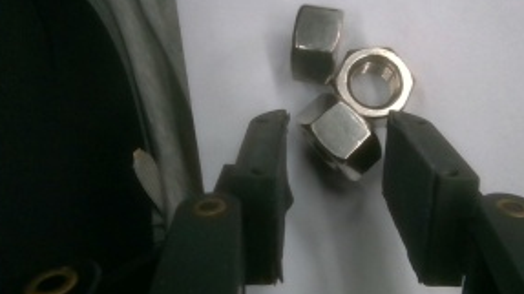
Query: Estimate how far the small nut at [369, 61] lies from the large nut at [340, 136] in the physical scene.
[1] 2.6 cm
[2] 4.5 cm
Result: 1
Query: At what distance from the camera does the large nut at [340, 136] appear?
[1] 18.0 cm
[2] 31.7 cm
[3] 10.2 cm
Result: 3
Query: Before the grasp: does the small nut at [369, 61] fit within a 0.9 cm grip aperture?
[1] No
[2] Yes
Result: 1
